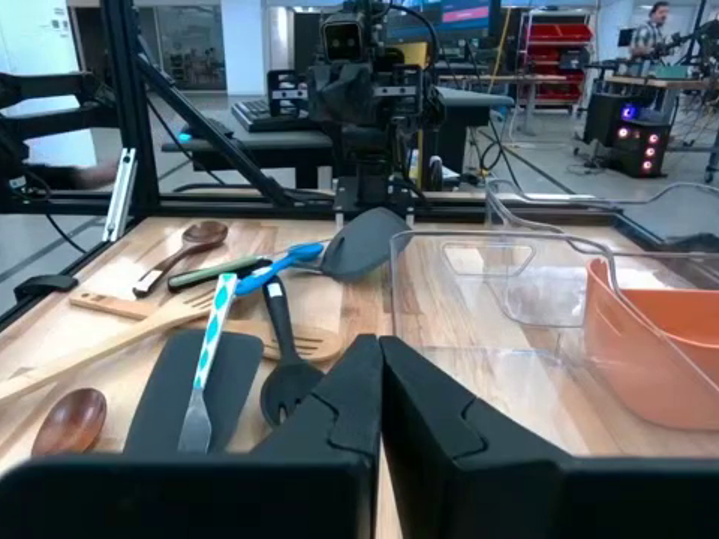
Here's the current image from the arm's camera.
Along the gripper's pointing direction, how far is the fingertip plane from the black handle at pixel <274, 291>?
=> roughly 14.2 in
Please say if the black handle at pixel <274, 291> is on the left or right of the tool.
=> left
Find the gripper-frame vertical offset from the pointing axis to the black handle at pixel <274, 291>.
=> 5.4 in down
